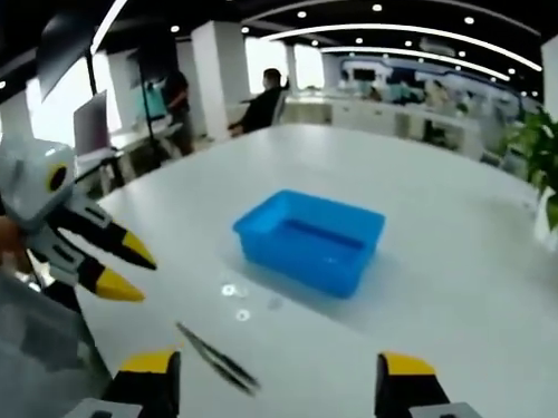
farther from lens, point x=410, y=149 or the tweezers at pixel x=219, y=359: point x=410, y=149
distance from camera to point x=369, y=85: 4.28 m
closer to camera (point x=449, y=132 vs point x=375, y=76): point x=449, y=132
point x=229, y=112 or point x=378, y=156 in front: point x=378, y=156
